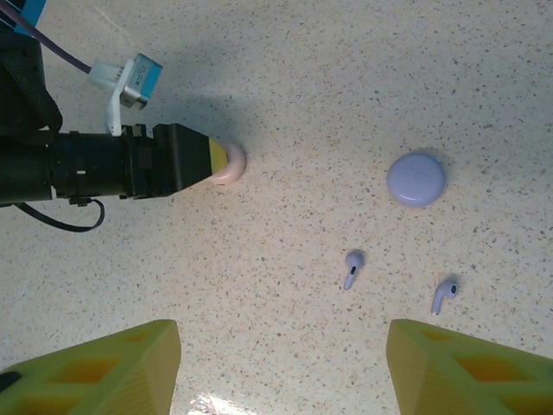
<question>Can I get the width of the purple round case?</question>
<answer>5.0 centimetres</answer>
